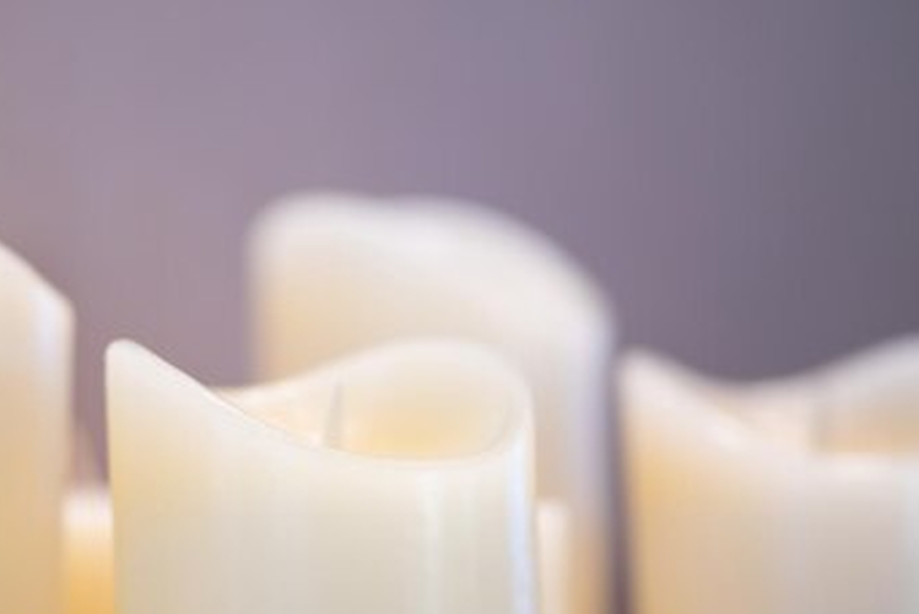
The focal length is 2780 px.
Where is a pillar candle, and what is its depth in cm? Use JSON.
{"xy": [525, 323], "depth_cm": 62.7}
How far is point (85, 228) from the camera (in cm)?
63.5
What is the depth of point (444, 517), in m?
0.463
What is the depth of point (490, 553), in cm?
46.7
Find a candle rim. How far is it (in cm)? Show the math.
Location: (344, 366)
Opposite edges: (112, 382), (528, 415)
Size in the image = √((528 − 112)² + (415 − 382)²) = 417 px
Physical size ≈ 7.3 cm
Depth = focal length × physical size ÷ size in the image = 2780 × 7.3 ÷ 417 = 48.7 cm
